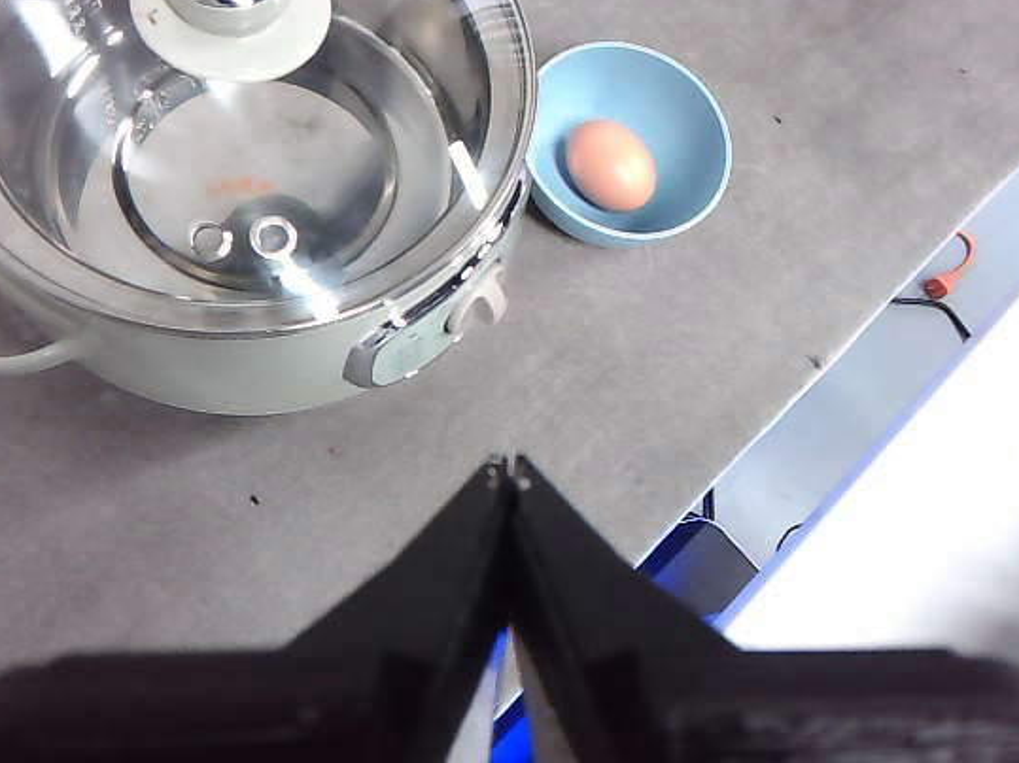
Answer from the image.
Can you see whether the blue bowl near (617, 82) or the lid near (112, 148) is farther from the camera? The blue bowl
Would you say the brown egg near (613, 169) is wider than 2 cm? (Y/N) Y
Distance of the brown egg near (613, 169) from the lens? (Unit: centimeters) Roughly 48.2 cm
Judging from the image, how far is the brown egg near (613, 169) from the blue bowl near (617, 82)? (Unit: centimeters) Roughly 5.4 cm
